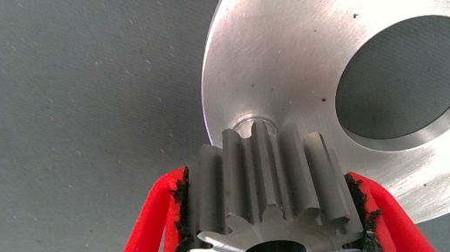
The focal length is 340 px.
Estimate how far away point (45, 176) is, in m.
0.130
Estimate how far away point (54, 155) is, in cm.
12.5
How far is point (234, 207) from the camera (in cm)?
7.3
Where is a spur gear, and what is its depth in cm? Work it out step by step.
Position in the image: (274, 220)
Endpoints: (189, 206), (354, 206)
Size in the image = 354 − 189 = 165 px
True size ≈ 3.9 cm
Depth = focal length × true size / size in the image = 340 × 3.9 / 165 = 8.0 cm
